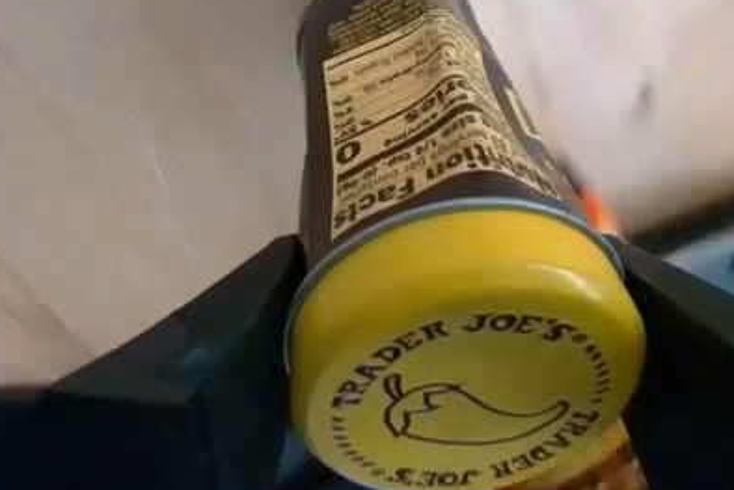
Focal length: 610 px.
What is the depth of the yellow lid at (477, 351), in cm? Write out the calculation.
Physical span ≈ 4.5 cm
Edges: (291, 351), (643, 351)
Span in pixels = 643 - 291 = 352 px
Depth = focal length · physical span / span in pixels = 610 · 4.5 / 352 = 7.8 cm
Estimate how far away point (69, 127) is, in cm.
18.5
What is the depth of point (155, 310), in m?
0.22
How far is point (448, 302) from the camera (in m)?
0.07
